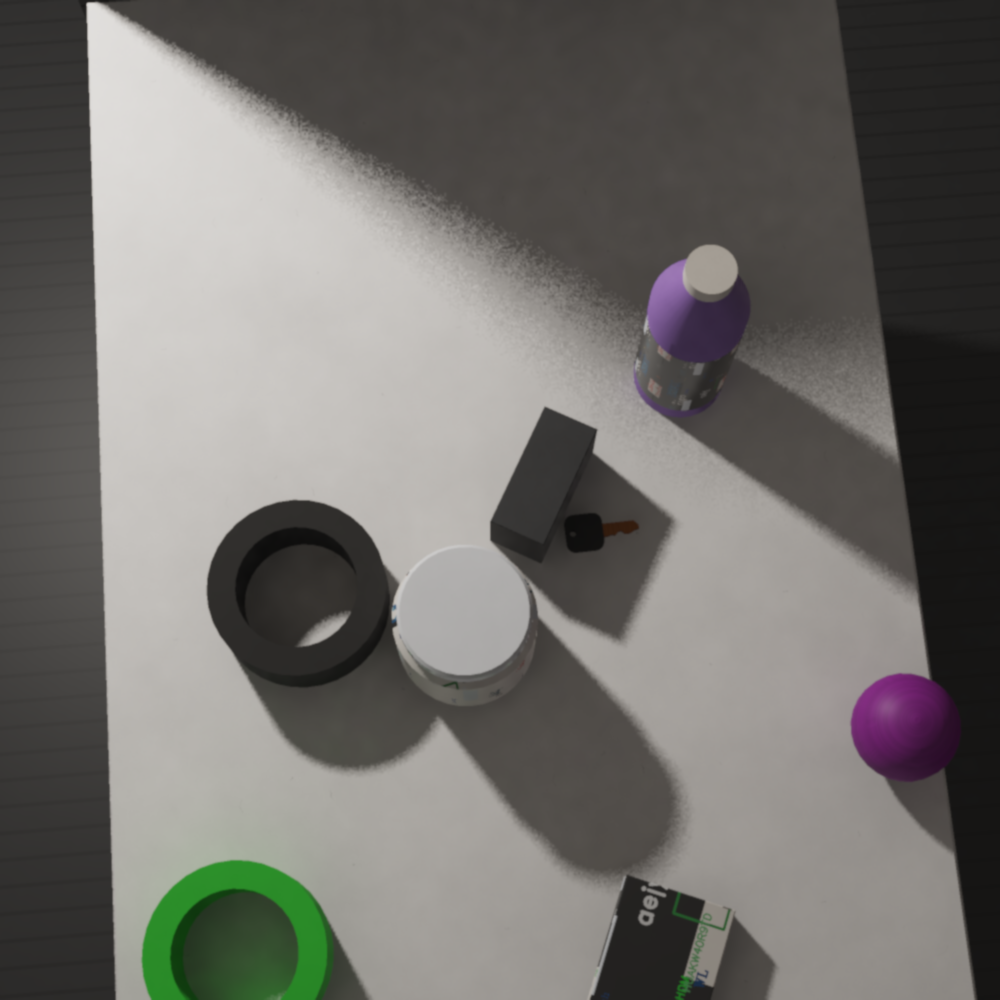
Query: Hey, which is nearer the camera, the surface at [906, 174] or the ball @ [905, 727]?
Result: ball @ [905, 727]
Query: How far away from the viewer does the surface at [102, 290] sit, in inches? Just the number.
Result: 49.3
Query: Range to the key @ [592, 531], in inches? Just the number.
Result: 47.6
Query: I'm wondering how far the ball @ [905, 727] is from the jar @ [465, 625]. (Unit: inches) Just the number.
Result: 10.7
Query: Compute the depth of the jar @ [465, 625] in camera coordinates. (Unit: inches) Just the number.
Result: 43.3
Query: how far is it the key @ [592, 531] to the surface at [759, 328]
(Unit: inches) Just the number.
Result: 7.2
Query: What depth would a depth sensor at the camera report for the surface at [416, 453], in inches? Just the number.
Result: 48.3
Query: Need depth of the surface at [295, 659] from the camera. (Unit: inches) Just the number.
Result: 45.0
